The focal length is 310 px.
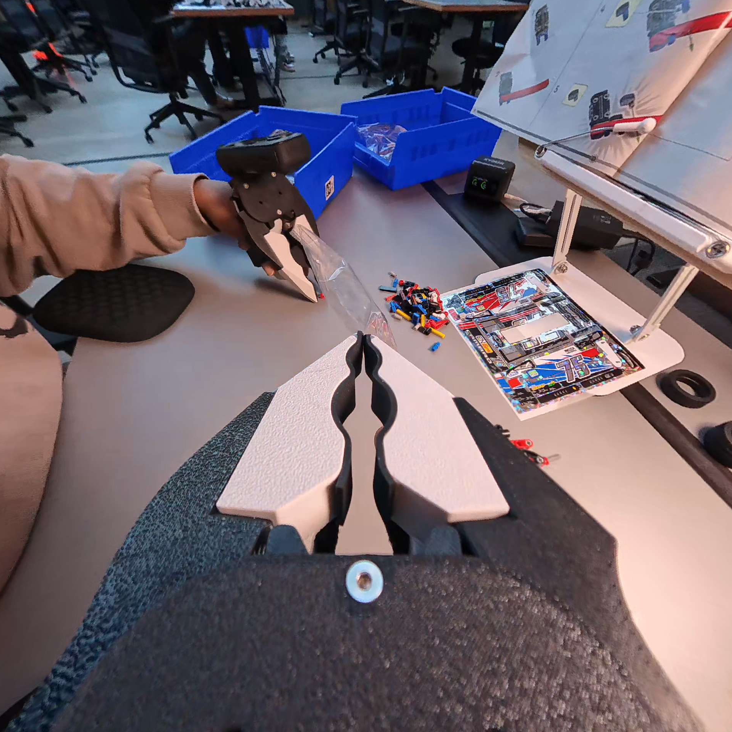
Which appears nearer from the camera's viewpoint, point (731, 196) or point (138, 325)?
point (731, 196)

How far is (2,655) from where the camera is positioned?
20.6 cm

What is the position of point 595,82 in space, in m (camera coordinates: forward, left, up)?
(0.279, -0.207, 0.256)

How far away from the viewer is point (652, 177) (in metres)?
0.25

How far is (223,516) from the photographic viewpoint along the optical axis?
0.06m

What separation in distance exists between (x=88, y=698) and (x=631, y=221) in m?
0.40

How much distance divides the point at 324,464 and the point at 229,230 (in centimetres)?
41.2

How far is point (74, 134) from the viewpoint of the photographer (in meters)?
2.74

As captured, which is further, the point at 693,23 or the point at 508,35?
the point at 508,35

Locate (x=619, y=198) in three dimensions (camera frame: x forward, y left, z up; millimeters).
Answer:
(260, -213, 141)

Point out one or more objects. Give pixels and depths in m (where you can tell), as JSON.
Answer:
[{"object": "shiny sticker sheet", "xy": [536, 344], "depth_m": 0.372}, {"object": "instruction booklet", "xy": [620, 77], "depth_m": 0.260}, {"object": "empty clear plastic bag", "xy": [341, 276]}]

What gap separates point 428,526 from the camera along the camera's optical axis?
0.07m

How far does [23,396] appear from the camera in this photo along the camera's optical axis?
0.933 ft

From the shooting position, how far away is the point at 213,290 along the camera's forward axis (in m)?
0.44

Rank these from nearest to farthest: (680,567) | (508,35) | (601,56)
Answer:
(680,567) → (601,56) → (508,35)

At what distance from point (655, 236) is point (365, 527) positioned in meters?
0.34

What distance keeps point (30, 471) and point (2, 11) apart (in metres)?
4.79

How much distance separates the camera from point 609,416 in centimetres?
31.9
